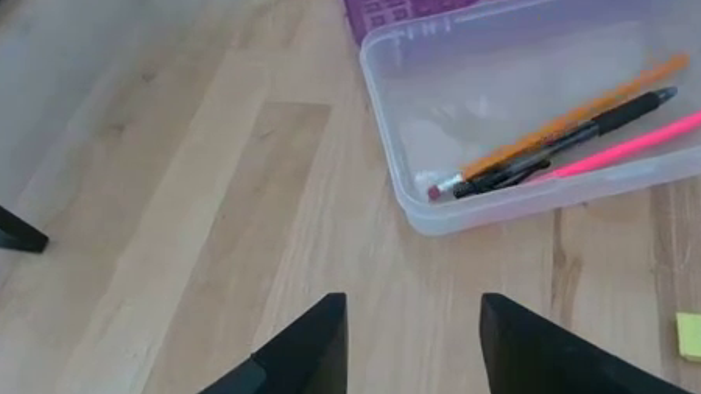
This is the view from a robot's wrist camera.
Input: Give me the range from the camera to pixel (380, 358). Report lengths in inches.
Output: Depth: 9.0 in.
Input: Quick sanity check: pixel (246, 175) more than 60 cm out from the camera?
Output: No.
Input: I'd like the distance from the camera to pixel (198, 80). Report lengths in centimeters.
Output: Somewhere near 36.9 cm.
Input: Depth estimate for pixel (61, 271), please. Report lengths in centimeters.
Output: About 28.8 cm from the camera.
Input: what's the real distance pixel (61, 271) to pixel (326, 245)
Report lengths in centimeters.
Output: About 15.3 cm, straight-line.
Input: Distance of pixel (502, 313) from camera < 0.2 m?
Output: Yes.
